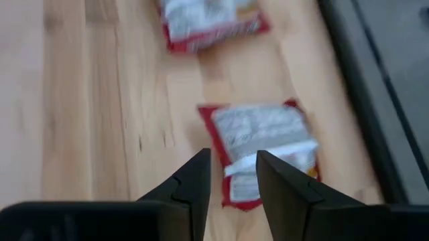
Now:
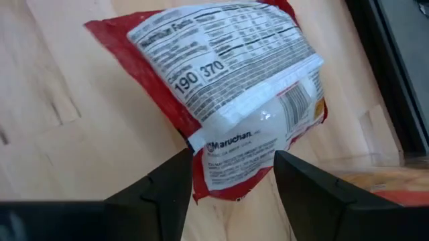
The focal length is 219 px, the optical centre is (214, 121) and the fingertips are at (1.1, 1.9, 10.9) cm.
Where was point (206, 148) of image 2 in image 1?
[233, 176]
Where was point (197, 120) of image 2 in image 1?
[232, 160]
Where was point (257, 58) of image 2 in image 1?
[272, 136]
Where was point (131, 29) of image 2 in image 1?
[214, 112]
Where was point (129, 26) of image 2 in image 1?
[213, 110]
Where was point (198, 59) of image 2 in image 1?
[241, 131]
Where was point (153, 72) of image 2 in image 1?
[218, 133]
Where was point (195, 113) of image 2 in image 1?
[232, 156]
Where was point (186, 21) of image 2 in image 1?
[240, 112]
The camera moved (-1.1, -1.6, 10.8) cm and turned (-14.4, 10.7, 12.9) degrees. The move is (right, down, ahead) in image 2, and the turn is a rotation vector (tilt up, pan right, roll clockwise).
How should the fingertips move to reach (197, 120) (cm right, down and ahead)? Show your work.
In image 1: (232, 160)
Lens distortion: small
Corrected for the turn = (232, 160) rotated by (14.4, -10.7, -12.9) degrees = (193, 104)
Disparity in y = 104 - 120 = -16 px
Pixels from centre = 104 - 121 = -17 px
Depth = (focal length * move down - pixels from centre * move ahead) / disparity = (219 * (-1.6) - (-17) * 10.8) / (-16) = (-350.4 - (-183.6)) / (-16) = -166.8 / (-16) = 10.4 cm
Right of the camera = (x - centre x) * depth / focal length = (197 - 214) * 10.4 / 219 = -0.8 cm
Down from the camera = (y - centre y) * depth / focal length = (120 - 121) * 10.4 / 219 = 0.0 cm
From the fingertips = (right, down, depth) - fingertips = (-0.8, 0.0, 10.4) - (1.1, 1.9, 10.9) = (-1.9, -1.9, -0.5) cm
Between the fingers? no
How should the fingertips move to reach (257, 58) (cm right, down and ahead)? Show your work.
In image 1: (272, 136)
Lens distortion: small
Corrected for the turn = (272, 136) rotated by (14.4, -10.7, -12.9) degrees = (226, 72)
Disparity in x = 226 - 257 = -31 px
Pixels from centre = 226 - 214 = 12 px
Depth = (focal length * move right - pixels from centre * move ahead) / disparity = (219 * (-1.1) - 12 * 10.8) / (-31) = (-240.9 - 129.6) / (-31) = -370.5 / (-31) = 12.0 cm
Right of the camera = (x - centre x) * depth / focal length = (257 - 214) * 12.0 / 219 = 2.4 cm
Down from the camera = (y - centre y) * depth / focal length = (58 - 121) * 12.0 / 219 = -3.5 cm
From the fingertips = (right, down, depth) - fingertips = (2.4, -3.5, 12.0) - (1.1, 1.9, 10.9) = (1.3, -5.4, 1.1) cm
Between the fingers? no
